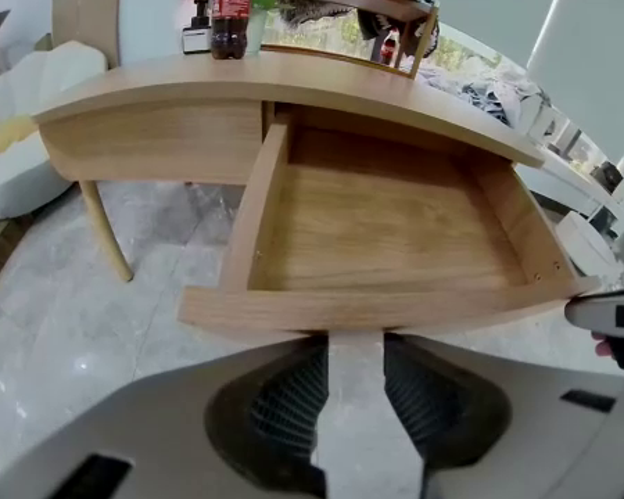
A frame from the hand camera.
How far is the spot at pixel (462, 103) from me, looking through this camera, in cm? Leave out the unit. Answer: 34.7
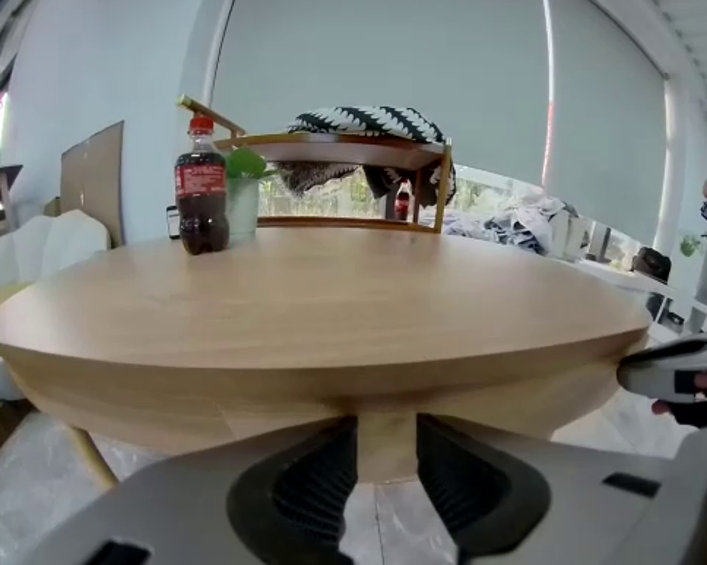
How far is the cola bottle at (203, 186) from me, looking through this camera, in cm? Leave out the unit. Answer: 22.6
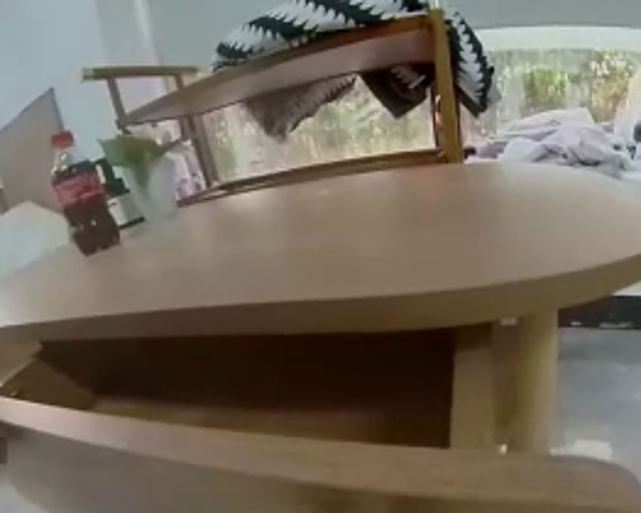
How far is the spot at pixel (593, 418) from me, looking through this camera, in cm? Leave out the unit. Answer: 54.1
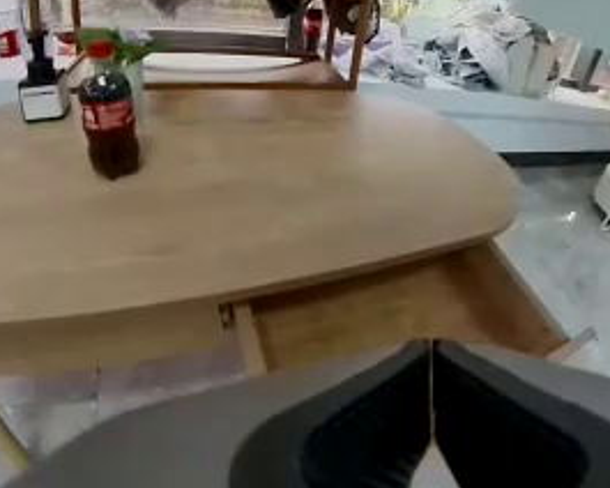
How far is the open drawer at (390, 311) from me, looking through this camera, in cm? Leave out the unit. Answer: 44.9
